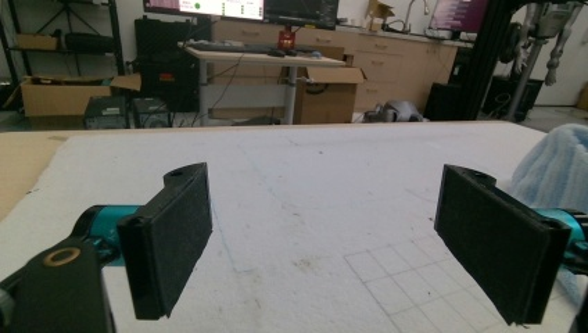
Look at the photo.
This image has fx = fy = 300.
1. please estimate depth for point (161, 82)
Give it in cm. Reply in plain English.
From where the picture was taken, point (161, 82) is about 243.7 centimetres away.
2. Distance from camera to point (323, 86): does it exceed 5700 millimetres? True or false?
False
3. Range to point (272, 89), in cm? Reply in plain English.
The z-distance from the camera to point (272, 89) is 203.0 centimetres.
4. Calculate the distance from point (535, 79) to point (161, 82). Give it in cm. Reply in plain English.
The real-world distance between point (535, 79) and point (161, 82) is approximately 371.3 centimetres.
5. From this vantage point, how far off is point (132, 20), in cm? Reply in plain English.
The distance from the camera to point (132, 20) is 250.9 centimetres.
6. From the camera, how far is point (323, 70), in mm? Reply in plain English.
The camera sees point (323, 70) at a depth of 2352 millimetres.
